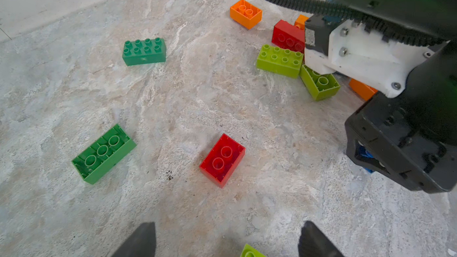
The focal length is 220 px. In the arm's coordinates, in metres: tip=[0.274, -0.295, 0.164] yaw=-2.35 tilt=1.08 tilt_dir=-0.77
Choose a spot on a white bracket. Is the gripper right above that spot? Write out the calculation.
White bracket: at (361, 57)
Spot straight below the gripper: (233, 250)
Offset right in the picture ≈ 0.102 m
Offset up in the picture ≈ 0.108 m
Picture right, in the arm's axes = (cos(yaw), sin(yaw)) = (cos(-2.35), sin(-2.35)) = (-0.703, -0.711)
Picture up, in the arm's axes = (-sin(yaw), cos(yaw)) = (0.711, -0.703)
Move = offset right × picture right + offset up × picture up = 0.102 × (-0.703, -0.711) + 0.108 × (0.711, -0.703) = (0.005, -0.148) m
Goal = tip + move = (0.274, -0.295) + (0.005, -0.148) = (0.279, -0.443) m
Length of the move = √(0.005² + (-0.148)²) = 0.148 m
Lined up (within 0.02 m)? 0.148 ≥ 0.02, so no
